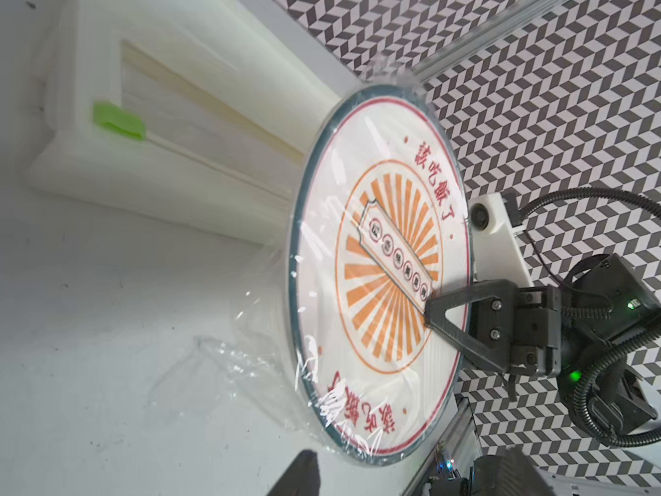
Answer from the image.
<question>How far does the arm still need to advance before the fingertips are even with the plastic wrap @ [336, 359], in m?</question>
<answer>0.050</answer>
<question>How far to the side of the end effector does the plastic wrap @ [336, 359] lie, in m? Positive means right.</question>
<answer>-0.018</answer>
